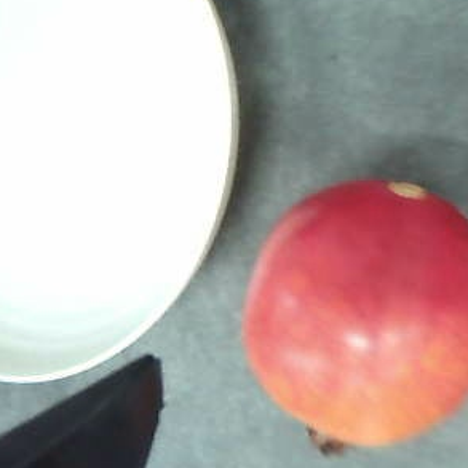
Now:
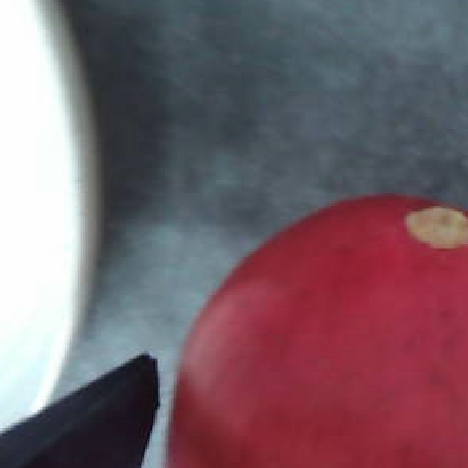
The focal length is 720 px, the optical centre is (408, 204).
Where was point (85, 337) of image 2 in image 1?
[204, 272]
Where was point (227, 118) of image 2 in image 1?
[312, 145]
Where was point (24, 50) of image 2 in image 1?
[210, 92]
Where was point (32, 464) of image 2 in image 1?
on the gripper
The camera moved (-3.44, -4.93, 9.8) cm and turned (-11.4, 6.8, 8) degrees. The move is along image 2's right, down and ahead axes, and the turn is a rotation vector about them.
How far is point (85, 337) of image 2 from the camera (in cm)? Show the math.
Same point in image 1: (204, 272)
Lens distortion: small
Without the rotation = (204, 272) rotated by (11.4, -6.8, -8) degrees = (111, 163)
Disparity in y = 163 − 337 = -174 px
Pixels from centre = 163 − 204 = -41 px
Depth = (focal length × move down − pixels from centre × move ahead) / disparity = (720 × (-4.93) − (-41) × 9.8) / (-174) = (-3549.6 − (-401.8)) / (-174) = -3147.8 / (-174) = 18.1 cm
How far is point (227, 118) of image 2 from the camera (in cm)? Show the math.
Same point in image 1: (312, 145)
Lens distortion: small
Without the rotation = (312, 145) rotated by (11.4, -6.8, -8) degrees = (200, 15)
Disparity in y = 15 − 118 = -103 px
Pixels from centre = 15 − 204 = -189 px
Depth = (focal length × move down − pixels from centre × move ahead) / disparity = (720 × (-4.93) − (-189) × 9.8) / (-103) = (-3549.6 − (-1852.2)) / (-103) = -1697.4 / (-103) = 16.5 cm
